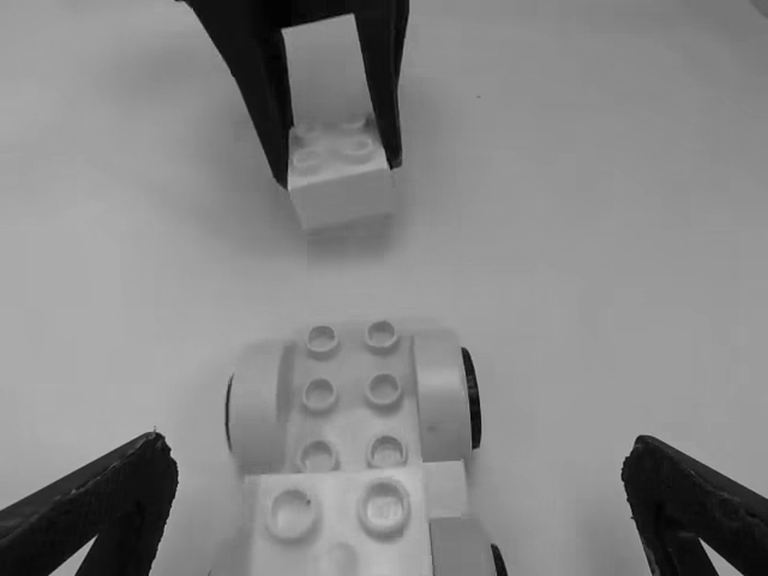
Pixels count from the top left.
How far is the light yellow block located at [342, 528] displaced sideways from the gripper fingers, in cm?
1.0 cm left
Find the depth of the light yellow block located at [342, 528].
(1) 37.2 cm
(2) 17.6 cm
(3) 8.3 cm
(3)
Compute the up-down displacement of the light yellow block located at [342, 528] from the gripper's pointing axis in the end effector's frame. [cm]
0.2 cm down
